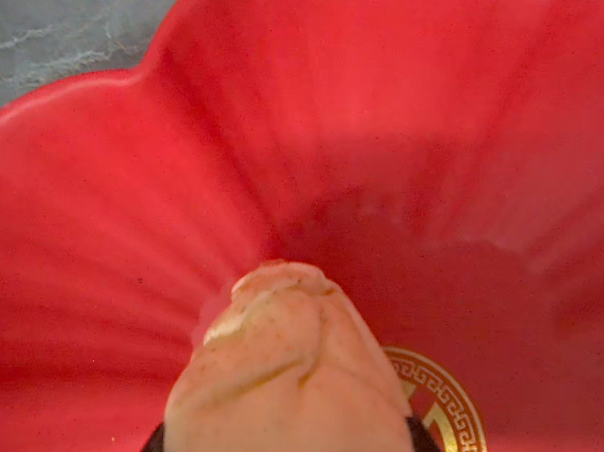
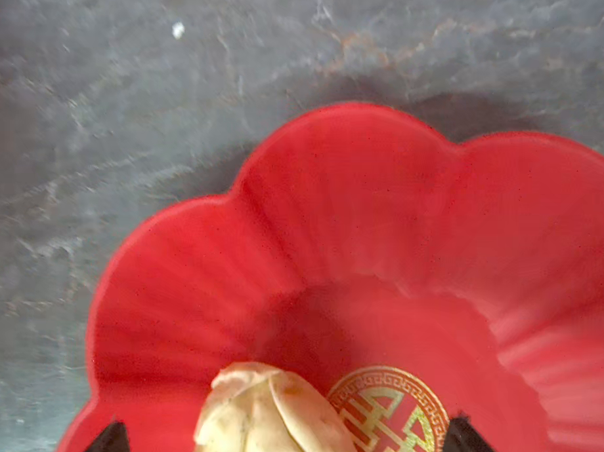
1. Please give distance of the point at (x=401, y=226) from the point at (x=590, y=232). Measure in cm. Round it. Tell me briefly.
I'd say 7 cm.
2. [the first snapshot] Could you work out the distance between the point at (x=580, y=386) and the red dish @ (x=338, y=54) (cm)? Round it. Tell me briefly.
Roughly 12 cm in a straight line.
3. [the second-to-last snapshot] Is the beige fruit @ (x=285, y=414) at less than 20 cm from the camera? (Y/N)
Y
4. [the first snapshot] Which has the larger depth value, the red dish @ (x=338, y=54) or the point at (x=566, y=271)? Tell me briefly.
It would be the point at (x=566, y=271).
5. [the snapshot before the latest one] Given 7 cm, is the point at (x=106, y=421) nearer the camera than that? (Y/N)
N
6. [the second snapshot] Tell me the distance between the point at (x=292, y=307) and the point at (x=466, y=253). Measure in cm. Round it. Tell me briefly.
approx 8 cm
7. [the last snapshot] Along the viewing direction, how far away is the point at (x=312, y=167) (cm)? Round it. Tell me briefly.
18 cm.
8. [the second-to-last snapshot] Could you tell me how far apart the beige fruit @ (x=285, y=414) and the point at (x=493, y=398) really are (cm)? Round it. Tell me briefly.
9 cm or so.
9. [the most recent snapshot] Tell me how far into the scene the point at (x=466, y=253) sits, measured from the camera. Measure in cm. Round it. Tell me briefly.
Looks like 20 cm.
